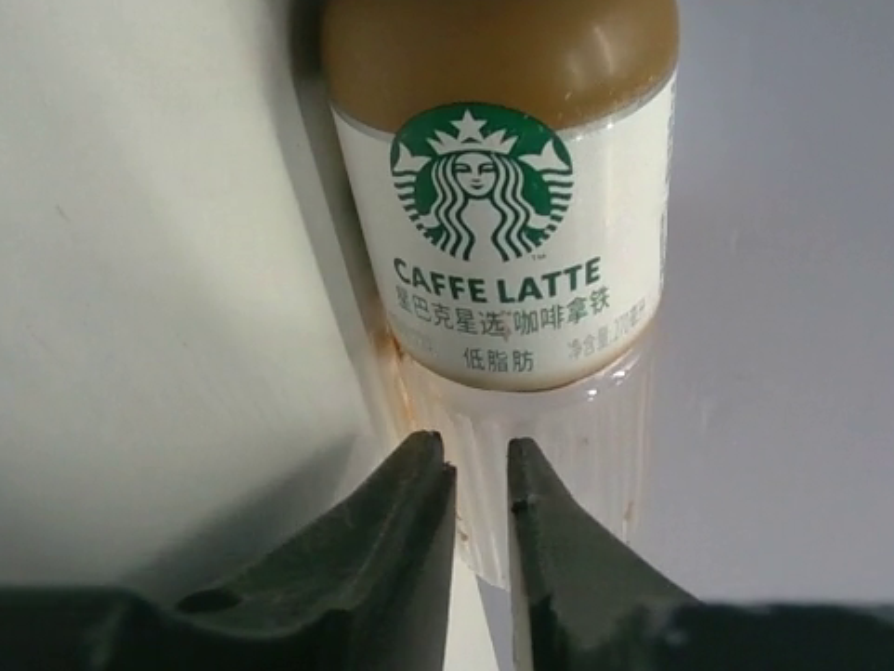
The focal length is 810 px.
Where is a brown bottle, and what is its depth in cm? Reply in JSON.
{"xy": [502, 36], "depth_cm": 9.1}
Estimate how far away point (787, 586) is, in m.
0.255
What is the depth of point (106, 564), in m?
0.082
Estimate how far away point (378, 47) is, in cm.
9.6
